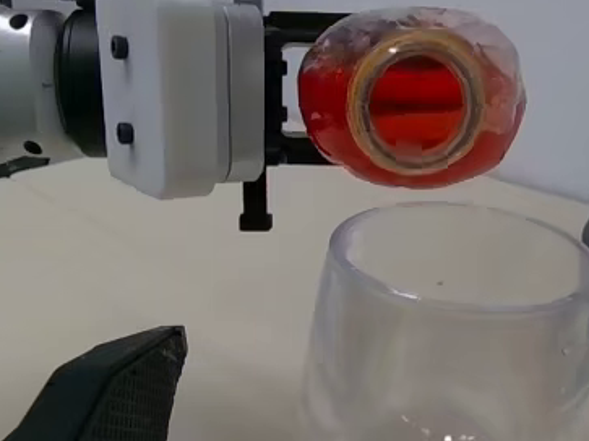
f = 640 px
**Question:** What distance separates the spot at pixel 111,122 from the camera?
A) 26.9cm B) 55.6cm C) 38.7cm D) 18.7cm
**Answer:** D

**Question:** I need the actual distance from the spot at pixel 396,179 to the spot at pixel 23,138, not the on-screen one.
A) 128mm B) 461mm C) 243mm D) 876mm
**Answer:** A

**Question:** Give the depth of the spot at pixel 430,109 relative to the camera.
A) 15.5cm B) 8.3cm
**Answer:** A

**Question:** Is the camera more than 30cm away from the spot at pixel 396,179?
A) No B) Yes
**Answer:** A

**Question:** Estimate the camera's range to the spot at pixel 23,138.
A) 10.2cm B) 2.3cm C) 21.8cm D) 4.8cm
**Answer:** C

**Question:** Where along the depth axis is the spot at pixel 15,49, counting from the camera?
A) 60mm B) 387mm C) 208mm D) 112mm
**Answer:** C

